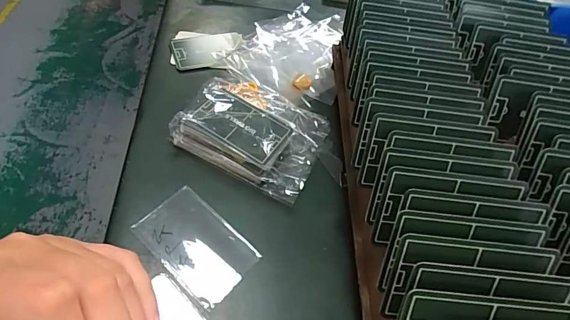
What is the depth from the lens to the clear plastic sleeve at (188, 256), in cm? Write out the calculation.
Edge pixels: (160, 204), (233, 289)
Actual size across the line of sight ≈ 8.6 cm
Apparent size = sqrt((233 - 160)^2 + (289 - 204)^2) = 112 px
Focal length ≈ 380 px
Distance from the camera = focal length * actual size / apparent size = 380 * 8.6 / 112 = 29.2 cm
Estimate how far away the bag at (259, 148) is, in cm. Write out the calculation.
Edge pixels: (175, 114), (307, 180)
Actual size across the line of sight ≈ 13.4 cm
Apparent size = sqrt((307 - 175)^2 + (180 - 114)^2) = 148 px
Distance from the camera = focal length * actual size / apparent size = 380 * 13.4 / 148 = 34.4 cm
